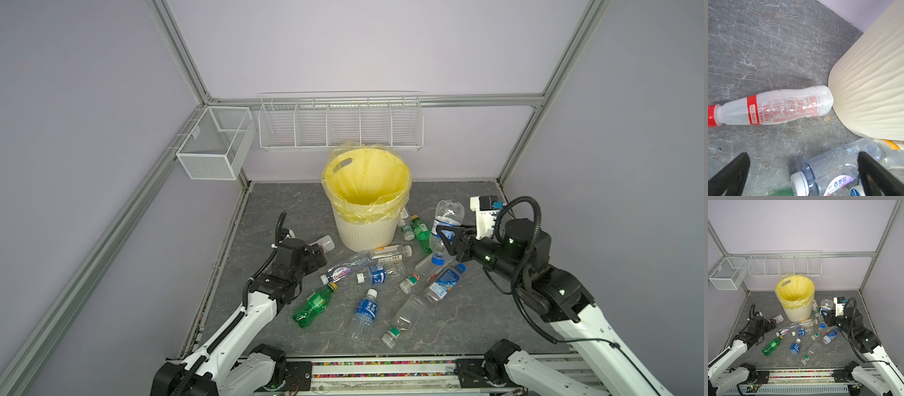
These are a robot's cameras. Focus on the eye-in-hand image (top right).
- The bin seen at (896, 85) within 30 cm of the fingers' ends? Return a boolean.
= true
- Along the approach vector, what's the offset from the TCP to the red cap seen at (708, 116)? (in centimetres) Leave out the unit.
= 7
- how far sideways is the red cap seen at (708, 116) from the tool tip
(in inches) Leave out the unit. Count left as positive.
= +5
